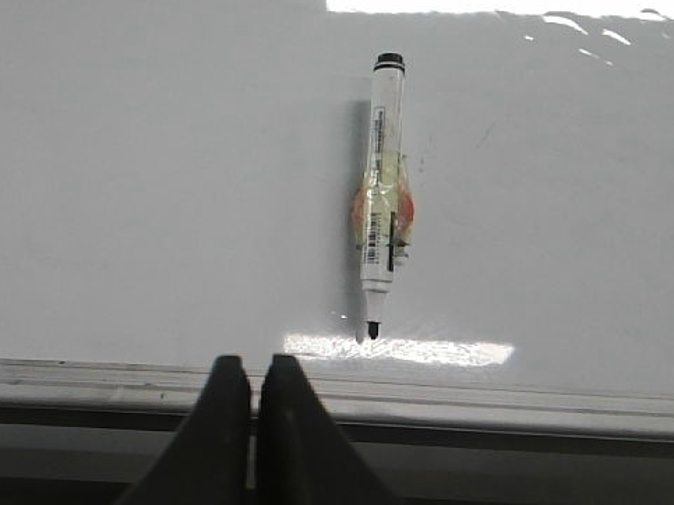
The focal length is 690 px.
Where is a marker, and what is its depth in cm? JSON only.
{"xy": [384, 202], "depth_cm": 31.8}
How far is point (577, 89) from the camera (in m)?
0.362
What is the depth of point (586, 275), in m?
0.337
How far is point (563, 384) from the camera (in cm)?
32.5
